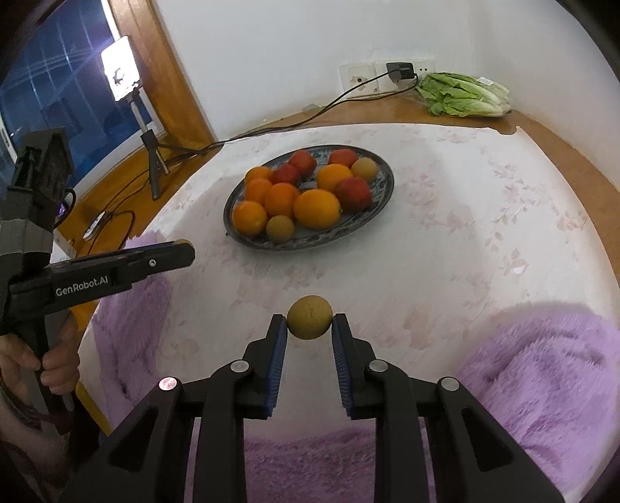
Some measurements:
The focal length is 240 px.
the patterned blue plate at [382, 194] range from camera - 0.203 m
the white flowered cloth at [446, 240] range from camera - 0.172 m
point [420, 410] range from camera - 0.062 m
point [367, 439] range from camera - 0.087 m
point [495, 163] range from camera - 0.211 m
point [337, 112] range from camera - 0.438 m
viewer distance to point [148, 114] - 0.448 m
